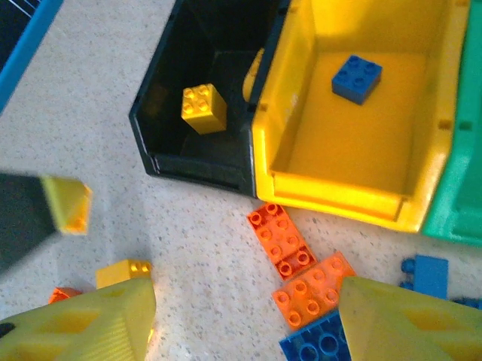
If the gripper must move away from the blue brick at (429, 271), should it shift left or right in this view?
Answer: left
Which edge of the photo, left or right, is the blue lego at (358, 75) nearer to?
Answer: right
